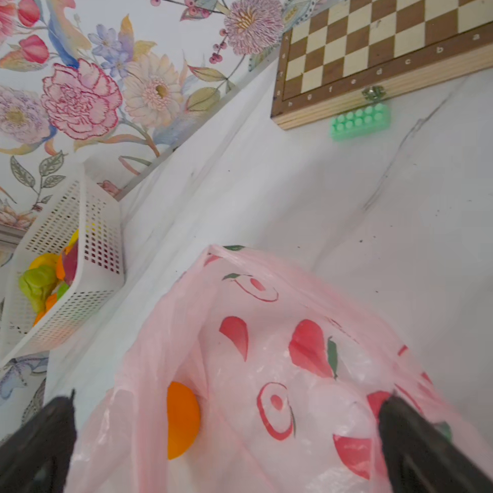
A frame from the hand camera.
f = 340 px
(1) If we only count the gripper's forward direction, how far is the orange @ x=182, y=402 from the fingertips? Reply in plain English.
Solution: For the fingertips to be even with the orange @ x=182, y=402, the arm must advance 206 millimetres.
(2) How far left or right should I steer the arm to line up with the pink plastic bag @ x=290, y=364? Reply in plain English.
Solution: The arm's lateral step to align the jaws with the pink plastic bag is 65 millimetres to the right.
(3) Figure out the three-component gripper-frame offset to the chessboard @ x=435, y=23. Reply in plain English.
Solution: The hand-frame displacement from the fingertips to the chessboard is 187 millimetres to the right, 105 millimetres up and 288 millimetres forward.
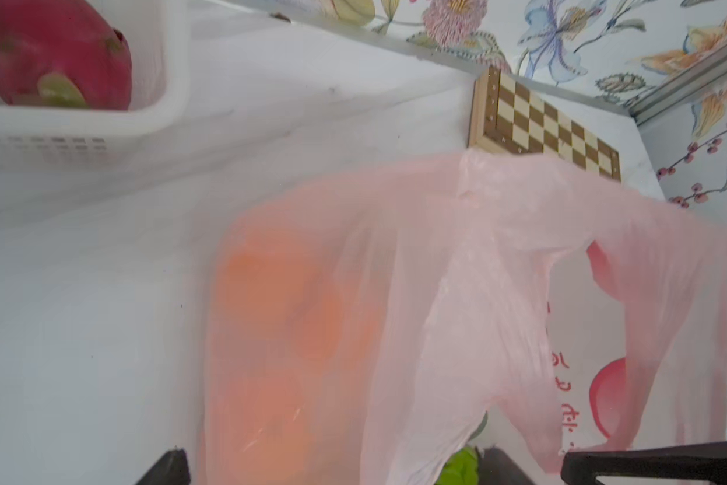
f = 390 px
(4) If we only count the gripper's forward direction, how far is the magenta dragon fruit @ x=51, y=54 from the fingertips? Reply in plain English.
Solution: For the fingertips to be even with the magenta dragon fruit, the arm must advance 186 millimetres.
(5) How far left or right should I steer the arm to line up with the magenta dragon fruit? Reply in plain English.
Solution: The arm's lateral step to align the jaws with the magenta dragon fruit is 163 millimetres to the left.
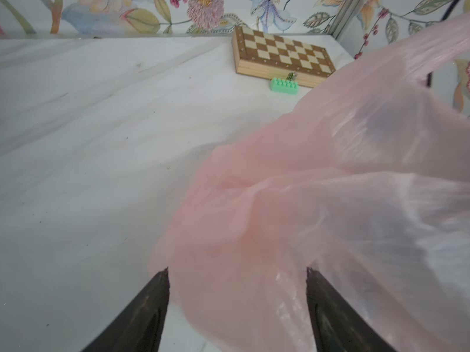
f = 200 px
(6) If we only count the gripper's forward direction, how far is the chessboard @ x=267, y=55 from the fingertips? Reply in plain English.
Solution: For the fingertips to be even with the chessboard, the arm must advance 409 millimetres.
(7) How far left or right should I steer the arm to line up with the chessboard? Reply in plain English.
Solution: The arm's lateral step to align the jaws with the chessboard is 61 millimetres to the right.
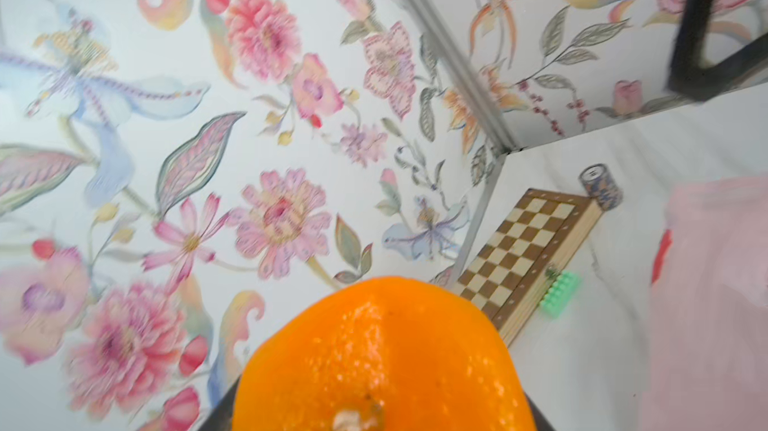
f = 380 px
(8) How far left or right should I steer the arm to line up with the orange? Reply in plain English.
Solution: The arm's lateral step to align the jaws with the orange is 1 millimetre to the right.
